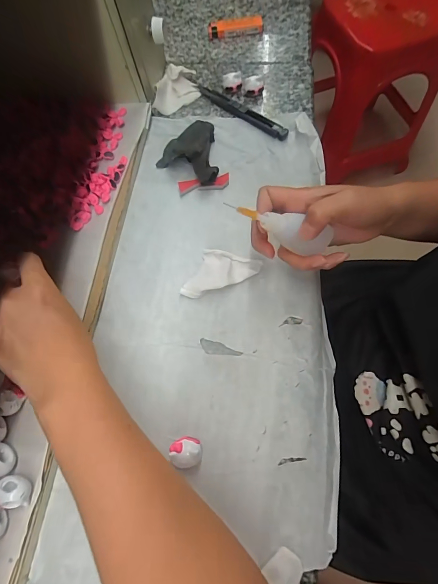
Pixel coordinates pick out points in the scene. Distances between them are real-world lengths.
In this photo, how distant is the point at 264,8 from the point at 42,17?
13.84 inches

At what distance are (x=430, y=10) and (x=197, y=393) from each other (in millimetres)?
1189

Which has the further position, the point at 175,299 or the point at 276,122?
the point at 276,122

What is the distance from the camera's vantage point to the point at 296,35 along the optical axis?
47.4 centimetres

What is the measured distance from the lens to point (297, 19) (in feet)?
1.609

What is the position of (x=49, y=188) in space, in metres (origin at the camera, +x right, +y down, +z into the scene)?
(-0.183, -0.112, 0.342)

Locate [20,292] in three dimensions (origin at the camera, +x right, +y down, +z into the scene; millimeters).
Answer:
(-143, 0, 230)

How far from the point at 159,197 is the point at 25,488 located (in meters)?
0.298

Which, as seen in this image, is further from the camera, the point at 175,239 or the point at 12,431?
the point at 175,239

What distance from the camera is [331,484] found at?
0.264 metres

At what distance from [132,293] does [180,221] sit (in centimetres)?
9.7

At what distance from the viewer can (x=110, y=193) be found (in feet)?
1.149

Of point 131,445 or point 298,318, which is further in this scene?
point 298,318

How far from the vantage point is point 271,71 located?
43.5cm

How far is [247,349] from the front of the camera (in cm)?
30.1

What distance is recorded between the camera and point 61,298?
0.806 ft

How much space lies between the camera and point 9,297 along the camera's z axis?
0.740ft

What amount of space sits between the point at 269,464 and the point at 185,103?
42.9 cm

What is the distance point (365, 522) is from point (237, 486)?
0.167 metres

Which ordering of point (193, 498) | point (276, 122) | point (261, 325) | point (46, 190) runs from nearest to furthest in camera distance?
point (193, 498), point (261, 325), point (46, 190), point (276, 122)

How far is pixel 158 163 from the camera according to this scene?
1.251ft

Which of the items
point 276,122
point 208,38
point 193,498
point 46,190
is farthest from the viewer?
point 208,38

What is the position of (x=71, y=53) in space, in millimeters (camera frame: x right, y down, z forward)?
(-169, -273, 358)
